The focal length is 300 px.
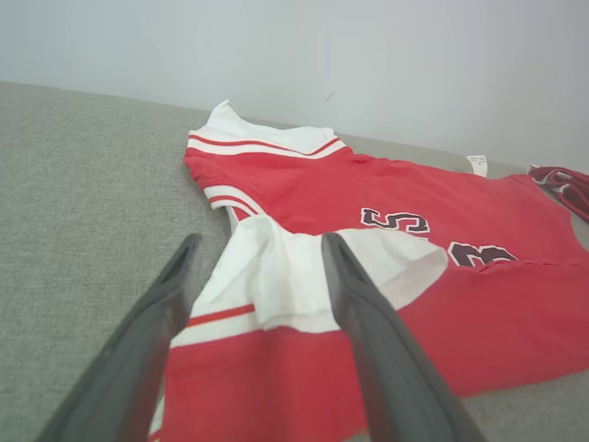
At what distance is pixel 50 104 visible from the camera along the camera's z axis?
0.839ft

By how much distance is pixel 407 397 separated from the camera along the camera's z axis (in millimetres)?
60

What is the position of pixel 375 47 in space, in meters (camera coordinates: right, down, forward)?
(0.135, -0.289, 0.506)

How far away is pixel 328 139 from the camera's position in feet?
1.036

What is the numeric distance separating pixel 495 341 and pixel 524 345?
0.024m

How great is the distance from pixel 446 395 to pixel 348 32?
0.536m

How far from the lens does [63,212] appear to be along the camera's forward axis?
0.168 m

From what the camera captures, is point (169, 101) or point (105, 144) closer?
point (105, 144)

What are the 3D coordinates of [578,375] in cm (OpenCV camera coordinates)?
(19.4, 10.6, 21.8)

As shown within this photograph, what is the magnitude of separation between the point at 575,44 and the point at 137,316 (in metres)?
0.865

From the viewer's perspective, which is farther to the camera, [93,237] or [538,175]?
[538,175]

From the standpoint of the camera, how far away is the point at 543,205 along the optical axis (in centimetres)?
37.7

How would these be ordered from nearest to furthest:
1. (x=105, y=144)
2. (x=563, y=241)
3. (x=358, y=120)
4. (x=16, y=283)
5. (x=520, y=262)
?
(x=16, y=283), (x=105, y=144), (x=520, y=262), (x=563, y=241), (x=358, y=120)

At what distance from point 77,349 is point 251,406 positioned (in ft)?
0.268

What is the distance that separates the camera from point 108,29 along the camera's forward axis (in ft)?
1.249

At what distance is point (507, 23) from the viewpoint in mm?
534

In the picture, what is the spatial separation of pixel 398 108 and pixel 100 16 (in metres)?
0.521

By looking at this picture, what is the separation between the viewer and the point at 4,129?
0.208m

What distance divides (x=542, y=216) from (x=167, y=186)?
1.307 ft

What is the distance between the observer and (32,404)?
0.349 feet

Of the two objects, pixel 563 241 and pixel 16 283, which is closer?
pixel 16 283

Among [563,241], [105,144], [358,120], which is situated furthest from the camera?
[358,120]

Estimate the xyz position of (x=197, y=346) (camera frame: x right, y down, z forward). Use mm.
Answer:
(-45, 58, 136)
